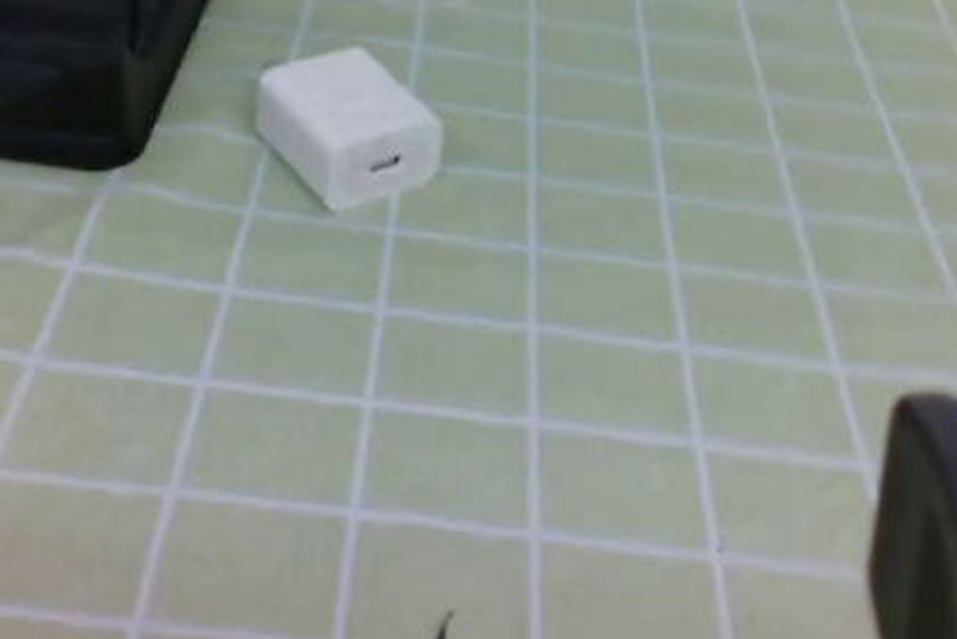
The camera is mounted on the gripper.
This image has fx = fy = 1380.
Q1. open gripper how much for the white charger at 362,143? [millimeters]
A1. 62

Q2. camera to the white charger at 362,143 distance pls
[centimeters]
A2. 47.2

